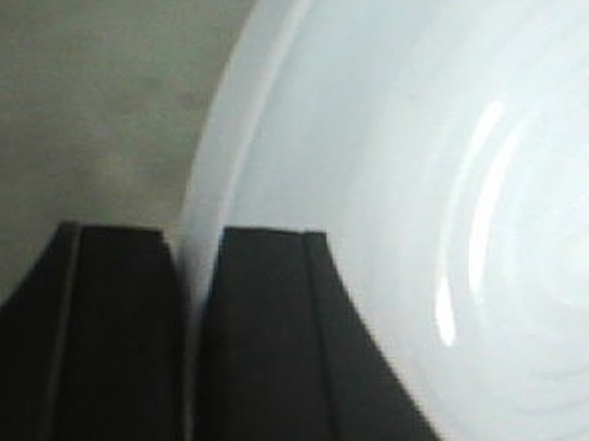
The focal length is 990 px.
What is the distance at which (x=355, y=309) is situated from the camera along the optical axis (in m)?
0.103

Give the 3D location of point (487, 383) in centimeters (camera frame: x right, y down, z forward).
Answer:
(3.0, 2.5, 16.8)

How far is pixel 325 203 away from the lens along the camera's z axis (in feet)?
0.454

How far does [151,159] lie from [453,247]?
0.072m

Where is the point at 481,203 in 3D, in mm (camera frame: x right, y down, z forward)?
(28, -3, 159)

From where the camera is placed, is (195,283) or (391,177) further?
(391,177)

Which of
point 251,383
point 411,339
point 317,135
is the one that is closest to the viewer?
point 251,383

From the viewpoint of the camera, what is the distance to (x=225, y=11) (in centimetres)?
20.8

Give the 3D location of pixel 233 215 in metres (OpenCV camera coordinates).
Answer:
(-0.007, -0.001, 0.114)

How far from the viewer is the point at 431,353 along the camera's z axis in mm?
159

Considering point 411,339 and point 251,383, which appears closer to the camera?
point 251,383

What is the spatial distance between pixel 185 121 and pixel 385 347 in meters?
0.076

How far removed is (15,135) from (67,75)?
0.016 metres

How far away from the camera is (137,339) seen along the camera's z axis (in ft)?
0.312

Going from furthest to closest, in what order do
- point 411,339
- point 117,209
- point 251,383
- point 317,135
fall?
point 117,209 → point 411,339 → point 317,135 → point 251,383

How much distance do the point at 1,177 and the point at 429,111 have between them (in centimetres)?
8.5

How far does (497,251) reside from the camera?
0.162 meters

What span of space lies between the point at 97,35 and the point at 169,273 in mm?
100

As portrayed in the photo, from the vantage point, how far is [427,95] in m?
0.146

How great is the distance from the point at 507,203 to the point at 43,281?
8.5 cm

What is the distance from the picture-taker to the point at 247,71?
11.3cm

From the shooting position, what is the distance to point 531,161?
0.532 ft

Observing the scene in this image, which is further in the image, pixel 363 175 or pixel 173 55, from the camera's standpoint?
pixel 173 55
